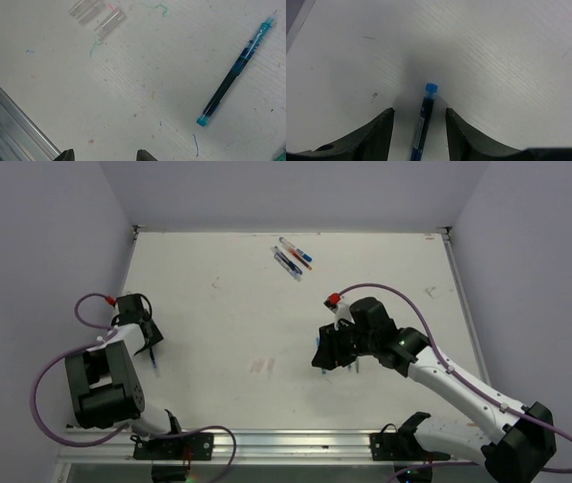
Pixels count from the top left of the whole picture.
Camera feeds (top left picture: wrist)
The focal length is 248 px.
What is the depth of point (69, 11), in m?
0.321
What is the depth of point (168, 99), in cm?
27.3
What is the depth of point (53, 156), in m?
0.355
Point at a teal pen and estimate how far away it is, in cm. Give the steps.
Position in the image: (233, 77)
Opposite edges: (200, 125), (271, 16)
Size in the image = √((271 − 200)² + (125 − 16)²) = 130 px
Real size ≈ 11.7 cm
Depth = focal length × real size ÷ size in the image = 248 × 11.7 ÷ 130 = 22.3 cm
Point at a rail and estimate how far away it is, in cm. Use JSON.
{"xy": [27, 137], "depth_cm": 37.4}
